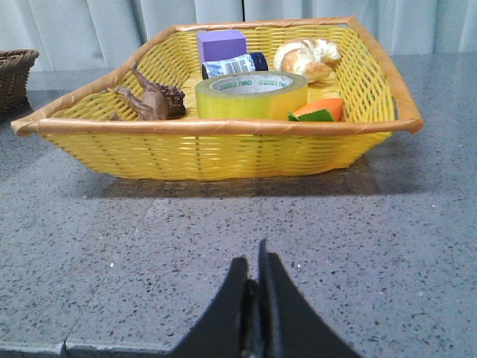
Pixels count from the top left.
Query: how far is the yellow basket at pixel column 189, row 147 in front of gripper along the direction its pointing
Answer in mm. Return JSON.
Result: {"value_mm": 185}
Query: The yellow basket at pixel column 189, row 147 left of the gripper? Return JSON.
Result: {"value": true}
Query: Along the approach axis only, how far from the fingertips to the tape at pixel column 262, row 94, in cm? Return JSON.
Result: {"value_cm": 24.6}
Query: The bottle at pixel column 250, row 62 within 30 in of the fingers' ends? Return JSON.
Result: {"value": true}
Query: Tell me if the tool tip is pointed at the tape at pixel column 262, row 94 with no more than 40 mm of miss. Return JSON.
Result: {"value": true}
